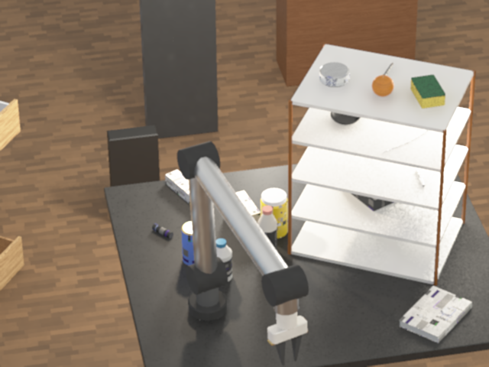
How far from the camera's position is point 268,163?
7349mm

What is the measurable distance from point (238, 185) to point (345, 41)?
6.219 ft

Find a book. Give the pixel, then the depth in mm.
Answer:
(435, 314), 5403 mm

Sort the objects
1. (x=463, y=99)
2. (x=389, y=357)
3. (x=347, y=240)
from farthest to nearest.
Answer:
(x=463, y=99)
(x=347, y=240)
(x=389, y=357)

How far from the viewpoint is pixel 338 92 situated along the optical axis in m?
5.384

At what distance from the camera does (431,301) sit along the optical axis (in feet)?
17.879

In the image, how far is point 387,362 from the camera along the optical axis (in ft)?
17.417

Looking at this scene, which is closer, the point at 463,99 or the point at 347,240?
the point at 347,240

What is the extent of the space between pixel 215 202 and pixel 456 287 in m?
0.870

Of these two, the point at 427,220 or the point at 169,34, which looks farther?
the point at 169,34

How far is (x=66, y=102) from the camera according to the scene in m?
7.701

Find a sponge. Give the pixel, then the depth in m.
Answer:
(428, 91), 5.311 m

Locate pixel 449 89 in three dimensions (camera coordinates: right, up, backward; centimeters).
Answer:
(57.7, 26.3, -538.8)

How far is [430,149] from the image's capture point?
17.663 ft

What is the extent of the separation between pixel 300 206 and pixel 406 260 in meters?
0.350

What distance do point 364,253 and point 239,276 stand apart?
37.8 centimetres

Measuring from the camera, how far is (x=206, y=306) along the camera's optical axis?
5.418 meters

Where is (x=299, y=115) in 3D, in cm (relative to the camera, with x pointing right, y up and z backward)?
(22.0, 27.2, -761.4)

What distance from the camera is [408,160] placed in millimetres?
5343
